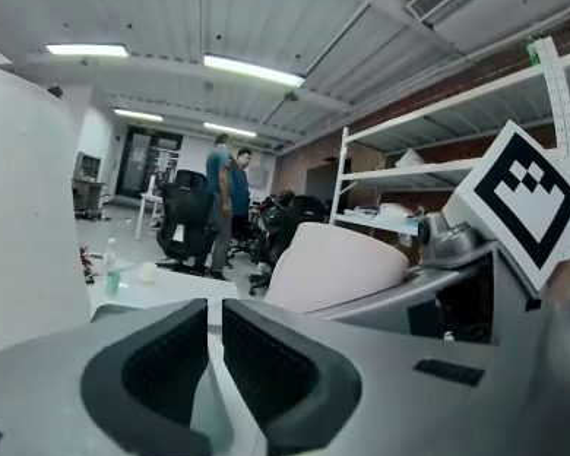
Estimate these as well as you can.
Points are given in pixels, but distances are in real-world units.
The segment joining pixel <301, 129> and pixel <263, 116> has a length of 1.02m.
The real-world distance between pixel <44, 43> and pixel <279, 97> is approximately 4.21m.
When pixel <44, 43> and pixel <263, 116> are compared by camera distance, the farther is pixel <263, 116>.
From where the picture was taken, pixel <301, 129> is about 5.07m away.
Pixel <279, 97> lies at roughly 3.56m from the camera.
